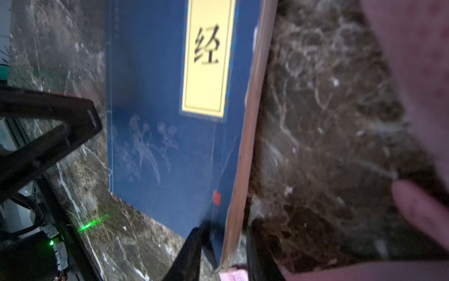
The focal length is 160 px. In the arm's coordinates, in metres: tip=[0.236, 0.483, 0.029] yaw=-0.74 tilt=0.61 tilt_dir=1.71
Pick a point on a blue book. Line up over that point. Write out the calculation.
Blue book: pixel (187, 50)
Spot straight below the gripper: (221, 235)
Offset right in the image ≈ -0.015 m
Offset up in the image ≈ 0.098 m
Image right, in the arm's axes = (cos(yaw), sin(yaw)) = (cos(-0.74), sin(-0.74)) = (0.738, -0.674)
Image up, in the arm's axes = (-sin(yaw), cos(yaw)) = (0.674, 0.738)
Move = offset right * image right + offset up * image up = -0.015 * (0.738, -0.674) + 0.098 * (0.674, 0.738) = (0.055, 0.082) m
Target = tip + move = (0.236, 0.483) + (0.055, 0.082) = (0.291, 0.565) m
Distance to move = sqrt(0.055^2 + 0.082^2) = 0.099 m
Lined up before the move (within 0.02 m)? 0.099 >= 0.02, so no
